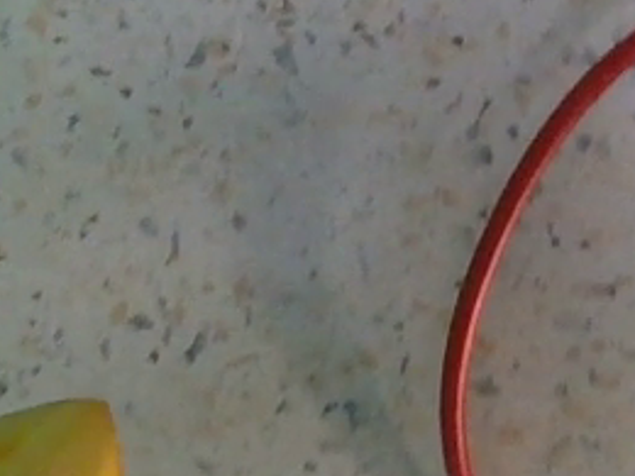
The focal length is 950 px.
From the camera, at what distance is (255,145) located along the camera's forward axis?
0.126 m

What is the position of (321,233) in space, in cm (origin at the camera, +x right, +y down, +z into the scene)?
(0.1, -0.1, 12.5)

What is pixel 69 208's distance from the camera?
0.431 feet

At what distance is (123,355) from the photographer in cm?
13.2

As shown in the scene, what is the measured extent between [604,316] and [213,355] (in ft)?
0.167

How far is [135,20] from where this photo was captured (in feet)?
0.418

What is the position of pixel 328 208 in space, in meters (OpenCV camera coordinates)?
(0.002, -0.004, 0.125)

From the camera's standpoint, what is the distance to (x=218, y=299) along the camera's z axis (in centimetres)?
12.9

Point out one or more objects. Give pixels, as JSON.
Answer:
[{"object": "loose red cable", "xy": [462, 306]}]

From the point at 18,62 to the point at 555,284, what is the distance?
0.255 feet

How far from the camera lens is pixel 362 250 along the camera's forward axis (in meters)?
0.125

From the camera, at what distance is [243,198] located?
0.416ft

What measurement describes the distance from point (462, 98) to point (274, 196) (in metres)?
0.028

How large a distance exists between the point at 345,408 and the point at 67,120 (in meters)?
0.053

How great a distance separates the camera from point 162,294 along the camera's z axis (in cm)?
13.0
